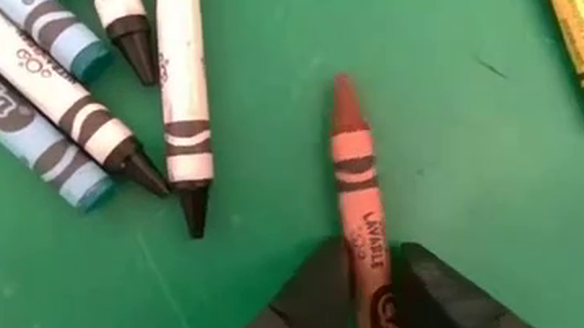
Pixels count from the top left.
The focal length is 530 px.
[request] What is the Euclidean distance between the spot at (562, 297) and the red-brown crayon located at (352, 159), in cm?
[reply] 5.8 centimeters.
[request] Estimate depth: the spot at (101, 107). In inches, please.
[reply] 3.9 inches.
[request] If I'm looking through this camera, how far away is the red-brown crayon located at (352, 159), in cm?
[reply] 10.1 centimeters.
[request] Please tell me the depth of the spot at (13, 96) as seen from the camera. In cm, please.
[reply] 9.7 centimeters.
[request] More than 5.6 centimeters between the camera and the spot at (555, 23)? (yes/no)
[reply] Yes.
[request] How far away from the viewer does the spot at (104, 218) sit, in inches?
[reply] 4.2 inches.
